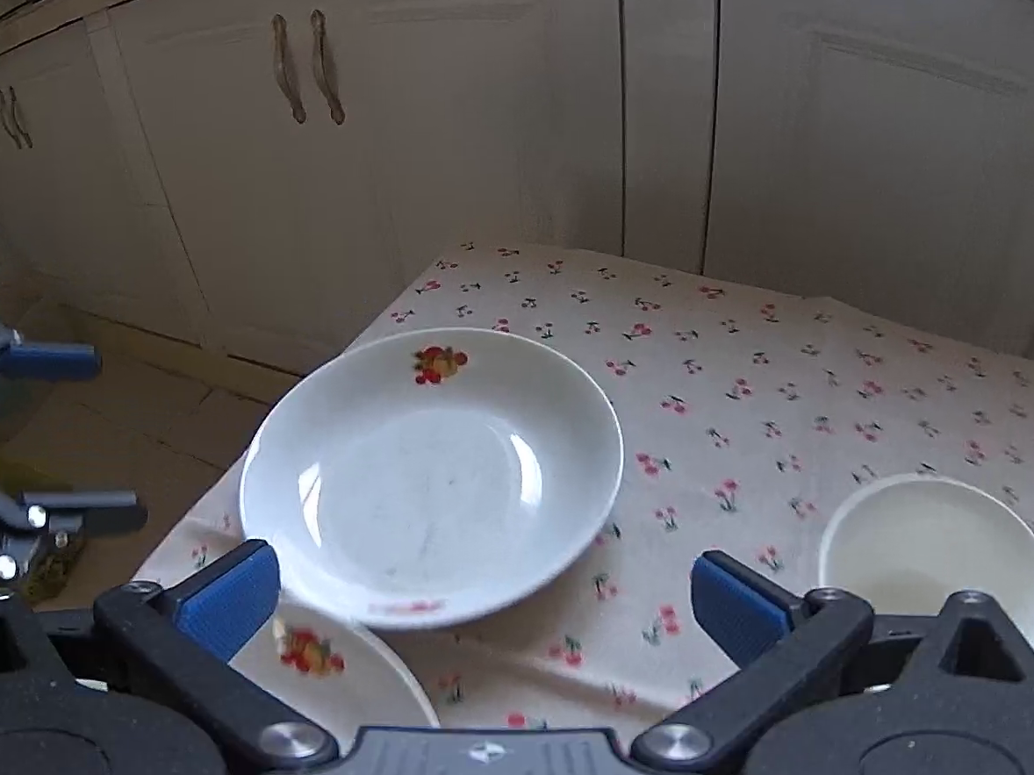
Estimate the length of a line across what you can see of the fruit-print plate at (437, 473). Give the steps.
Actual span: about 17.6 cm
Edge pixels: (249, 537), (615, 417)
Span in pixels = sqrt((615 - 249)^2 + (537 - 417)^2) = 385 px
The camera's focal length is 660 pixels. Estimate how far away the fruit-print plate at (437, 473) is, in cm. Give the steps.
Distance from the camera = focal length * actual span / span in pixels = 660 * 17.6 / 385 = 30.2 cm
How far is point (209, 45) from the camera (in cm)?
69.9
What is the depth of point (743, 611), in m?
0.109
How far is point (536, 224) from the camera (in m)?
0.696
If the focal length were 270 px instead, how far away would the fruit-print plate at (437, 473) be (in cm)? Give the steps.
Distance from the camera = focal length * actual span / span in pixels = 270 * 17.6 / 385 = 12.3 cm
